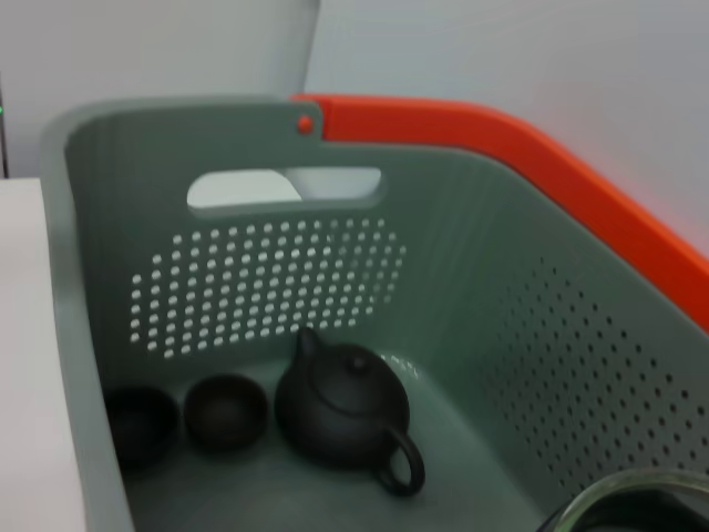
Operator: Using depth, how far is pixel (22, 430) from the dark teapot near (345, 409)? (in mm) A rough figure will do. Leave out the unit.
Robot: 177
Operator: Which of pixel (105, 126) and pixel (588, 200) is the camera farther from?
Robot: pixel (588, 200)
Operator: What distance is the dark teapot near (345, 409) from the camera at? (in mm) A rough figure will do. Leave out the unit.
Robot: 371
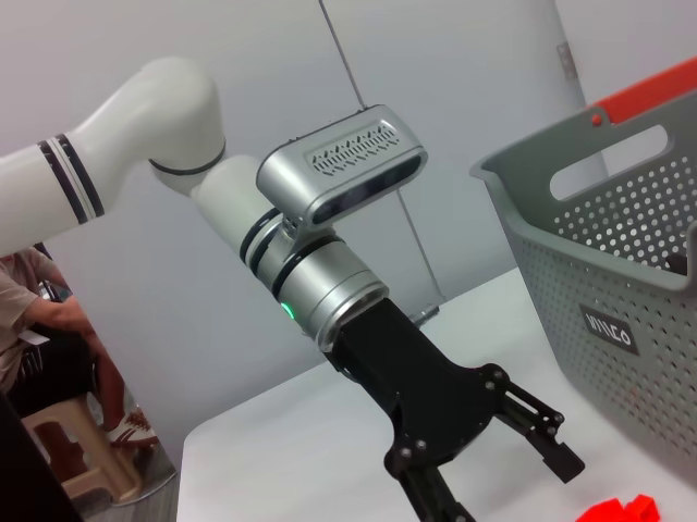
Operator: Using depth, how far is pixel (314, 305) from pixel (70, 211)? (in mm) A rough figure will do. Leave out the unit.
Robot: 178
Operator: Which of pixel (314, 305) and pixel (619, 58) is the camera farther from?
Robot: pixel (619, 58)
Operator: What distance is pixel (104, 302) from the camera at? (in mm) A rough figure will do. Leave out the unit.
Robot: 787
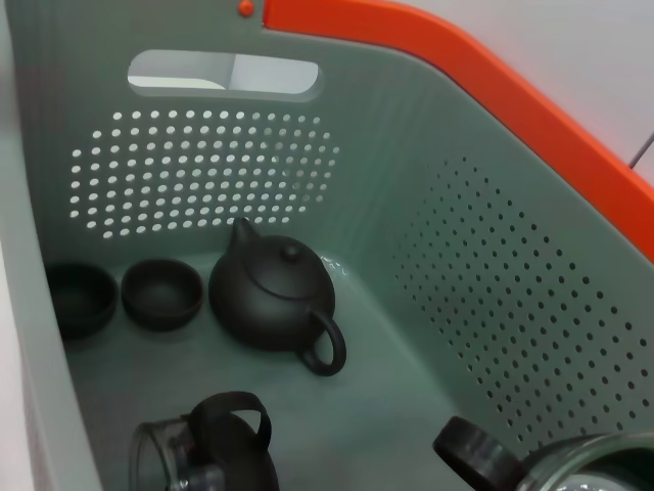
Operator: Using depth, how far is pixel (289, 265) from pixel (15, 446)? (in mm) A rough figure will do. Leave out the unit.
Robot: 171
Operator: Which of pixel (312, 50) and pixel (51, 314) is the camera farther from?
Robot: pixel (312, 50)
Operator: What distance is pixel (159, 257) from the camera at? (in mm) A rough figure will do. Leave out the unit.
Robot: 409
